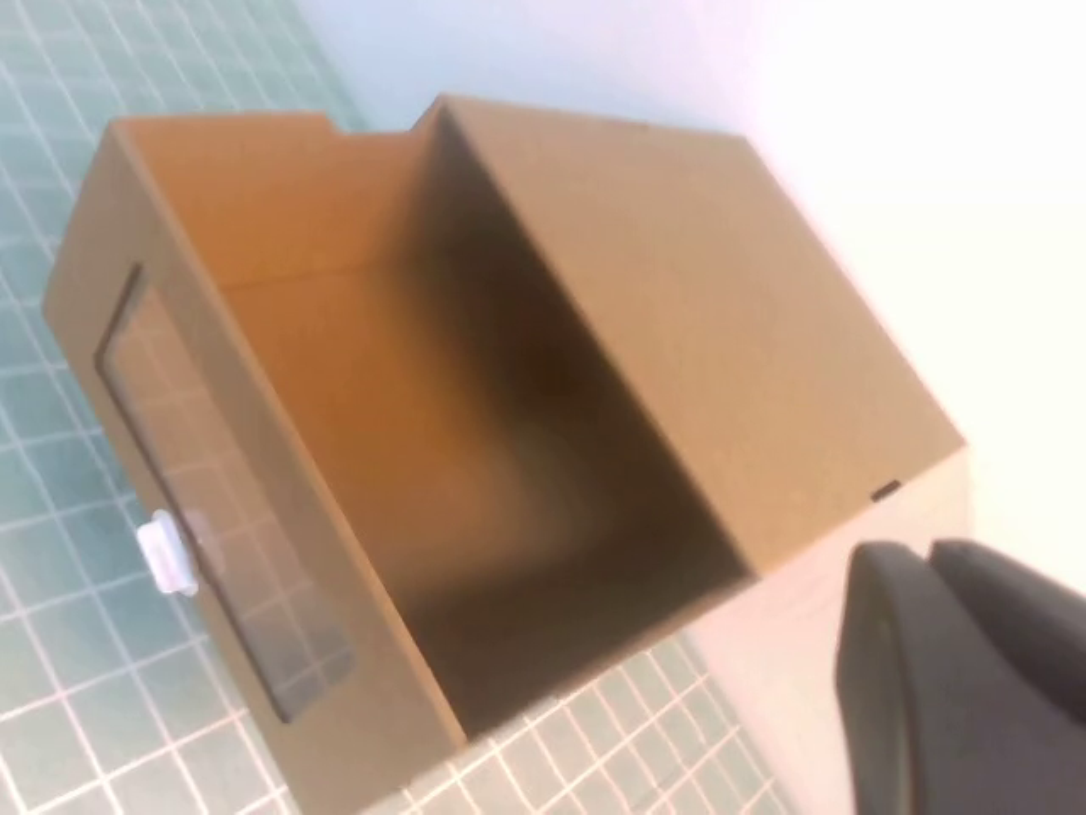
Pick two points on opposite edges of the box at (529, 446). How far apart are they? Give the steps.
Real size ~ 27.2 cm
Edges: (351, 134), (642, 644)
Size in the image = sqrt((642 - 351)**2 + (644 - 134)**2) = 587 px
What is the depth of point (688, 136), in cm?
69.4
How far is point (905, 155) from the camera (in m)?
0.68
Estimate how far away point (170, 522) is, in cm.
43.5
